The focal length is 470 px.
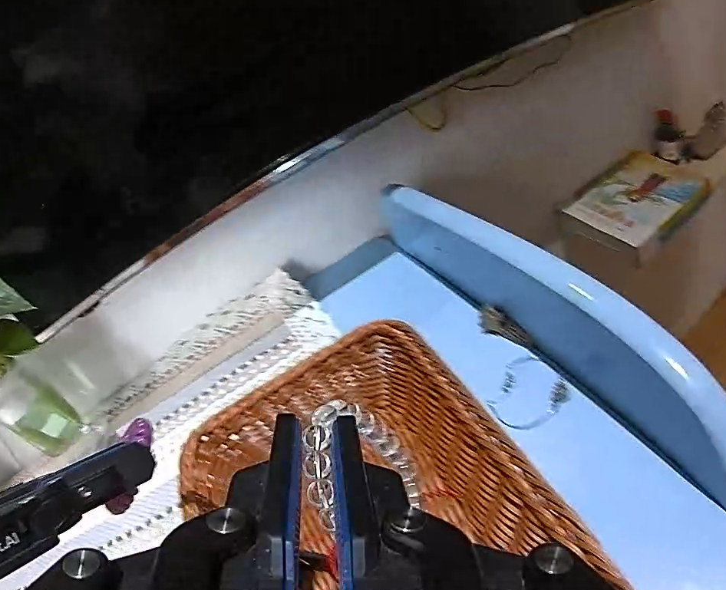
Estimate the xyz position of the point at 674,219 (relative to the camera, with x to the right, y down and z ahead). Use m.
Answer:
(0.456, -0.110, 0.572)

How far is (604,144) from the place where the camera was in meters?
0.667

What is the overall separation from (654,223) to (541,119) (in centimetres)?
21.8

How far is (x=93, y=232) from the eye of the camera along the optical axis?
0.345 m

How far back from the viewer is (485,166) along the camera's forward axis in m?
0.595

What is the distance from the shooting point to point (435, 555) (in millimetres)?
71

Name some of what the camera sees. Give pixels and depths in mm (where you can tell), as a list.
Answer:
- wicker basket (441, 412): 281 mm
- blue table (664, 535): 202 mm
- thin bracelet (529, 400)
- purple tie (136, 435)
- green plant (42, 397): 406 mm
- dark TV (203, 13): 308 mm

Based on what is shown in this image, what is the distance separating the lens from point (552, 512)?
0.190 metres

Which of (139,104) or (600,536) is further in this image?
(139,104)

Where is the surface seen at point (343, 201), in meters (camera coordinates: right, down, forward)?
(-0.022, -0.109, 0.540)

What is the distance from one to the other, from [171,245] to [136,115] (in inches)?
4.55

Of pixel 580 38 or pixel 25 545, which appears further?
pixel 580 38

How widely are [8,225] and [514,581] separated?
42.0 cm

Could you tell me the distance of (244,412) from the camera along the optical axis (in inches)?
13.06

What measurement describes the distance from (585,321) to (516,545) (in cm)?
13.7

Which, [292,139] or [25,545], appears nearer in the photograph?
[25,545]

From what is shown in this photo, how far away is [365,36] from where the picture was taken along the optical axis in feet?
1.198

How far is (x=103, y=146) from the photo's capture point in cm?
32.2
